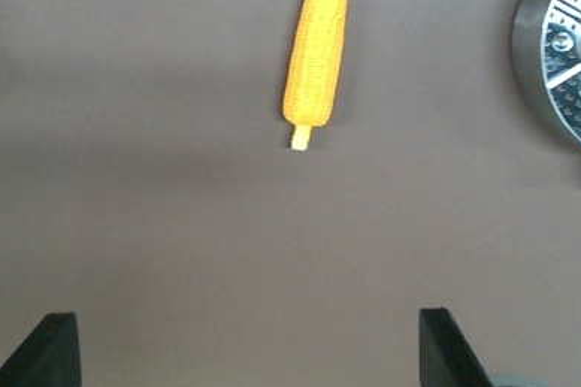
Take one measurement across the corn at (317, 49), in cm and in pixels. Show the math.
Actual size ≈ 4.7 cm
Edges: (294, 45), (341, 54)
Apparent size = √((341 - 294)² + (54 - 45)²) = 48 px
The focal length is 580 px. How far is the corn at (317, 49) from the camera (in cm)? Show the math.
Distance = focal length · actual size / apparent size = 580 · 4.7 / 48 = 56.8 cm
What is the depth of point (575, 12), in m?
0.592
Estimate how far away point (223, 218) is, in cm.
64.8
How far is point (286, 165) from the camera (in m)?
0.636
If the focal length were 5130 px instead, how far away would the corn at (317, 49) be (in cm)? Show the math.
Distance = focal length · actual size / apparent size = 5130 · 4.7 / 48 = 502.3 cm
